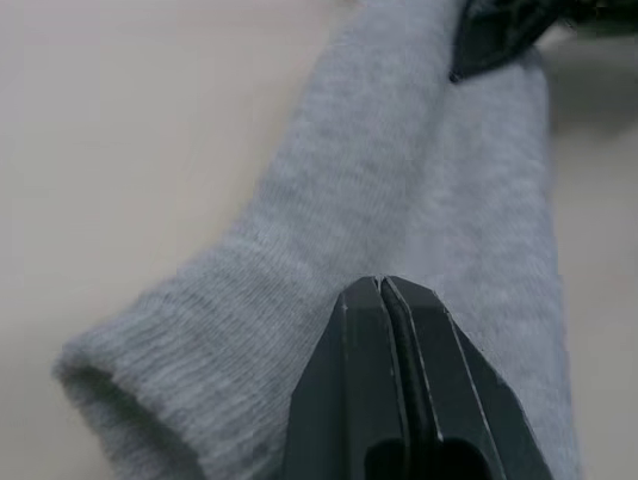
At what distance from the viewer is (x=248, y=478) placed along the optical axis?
0.206 ft

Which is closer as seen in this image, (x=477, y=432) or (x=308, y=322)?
(x=477, y=432)

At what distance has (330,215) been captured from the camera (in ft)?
0.337

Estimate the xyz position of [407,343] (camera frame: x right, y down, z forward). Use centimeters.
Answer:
(1.3, 1.5, 6.7)

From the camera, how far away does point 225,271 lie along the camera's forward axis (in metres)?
0.082

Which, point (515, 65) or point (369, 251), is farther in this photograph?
point (515, 65)

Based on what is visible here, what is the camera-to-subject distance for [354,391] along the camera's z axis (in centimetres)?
6.0

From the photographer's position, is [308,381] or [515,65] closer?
[308,381]

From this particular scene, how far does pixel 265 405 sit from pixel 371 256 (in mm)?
44

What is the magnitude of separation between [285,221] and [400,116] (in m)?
0.052

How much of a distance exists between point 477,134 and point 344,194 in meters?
0.058

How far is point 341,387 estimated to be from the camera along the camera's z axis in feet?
0.204

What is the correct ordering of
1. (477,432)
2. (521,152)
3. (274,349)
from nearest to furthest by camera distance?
(477,432), (274,349), (521,152)

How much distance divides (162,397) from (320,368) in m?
0.022

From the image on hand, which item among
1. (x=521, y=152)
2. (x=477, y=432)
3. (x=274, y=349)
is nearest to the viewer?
(x=477, y=432)

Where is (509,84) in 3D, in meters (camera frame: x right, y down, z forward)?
(0.065, -0.053, 0.160)

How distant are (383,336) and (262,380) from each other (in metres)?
0.020

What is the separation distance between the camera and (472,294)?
0.105 metres

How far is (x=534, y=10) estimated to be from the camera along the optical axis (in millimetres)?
168

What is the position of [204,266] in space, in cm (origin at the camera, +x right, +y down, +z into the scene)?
(-2.0, 0.5, 8.1)

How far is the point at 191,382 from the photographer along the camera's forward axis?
0.068m

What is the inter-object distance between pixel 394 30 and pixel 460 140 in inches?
1.71

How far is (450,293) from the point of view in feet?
0.344
